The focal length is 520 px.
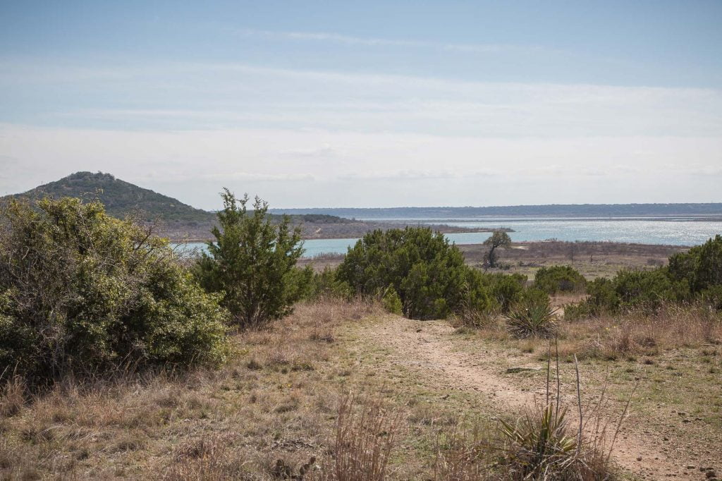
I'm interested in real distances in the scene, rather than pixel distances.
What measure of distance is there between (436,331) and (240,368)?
5.80 meters

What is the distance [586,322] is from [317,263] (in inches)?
2133

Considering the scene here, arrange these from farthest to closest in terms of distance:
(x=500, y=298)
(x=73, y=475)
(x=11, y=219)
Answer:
(x=500, y=298) → (x=11, y=219) → (x=73, y=475)

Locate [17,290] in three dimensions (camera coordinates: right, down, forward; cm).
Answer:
(-463, 68, 699)

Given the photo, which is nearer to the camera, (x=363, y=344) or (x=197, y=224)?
(x=363, y=344)

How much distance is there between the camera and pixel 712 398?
259 inches

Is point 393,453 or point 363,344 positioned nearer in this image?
point 393,453

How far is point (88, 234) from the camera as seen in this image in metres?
8.08

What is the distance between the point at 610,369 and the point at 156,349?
706cm

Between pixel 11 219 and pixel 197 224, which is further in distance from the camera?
pixel 197 224

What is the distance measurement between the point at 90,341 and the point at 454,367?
577 cm

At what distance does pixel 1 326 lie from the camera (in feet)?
22.0

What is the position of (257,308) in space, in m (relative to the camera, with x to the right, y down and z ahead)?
(-2.48, 1.62, 12.37)

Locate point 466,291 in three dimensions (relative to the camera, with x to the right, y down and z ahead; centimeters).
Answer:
(338, 164, 1662)

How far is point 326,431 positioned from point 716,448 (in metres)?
3.99

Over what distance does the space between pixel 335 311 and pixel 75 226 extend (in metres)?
7.19

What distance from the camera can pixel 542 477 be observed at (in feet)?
14.5

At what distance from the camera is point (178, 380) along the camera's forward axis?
7.58m

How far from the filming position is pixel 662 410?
6320 millimetres

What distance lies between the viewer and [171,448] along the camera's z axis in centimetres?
541

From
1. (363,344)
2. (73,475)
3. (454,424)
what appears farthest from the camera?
(363,344)

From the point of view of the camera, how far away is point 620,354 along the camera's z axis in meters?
8.89

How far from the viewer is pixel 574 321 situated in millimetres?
14023
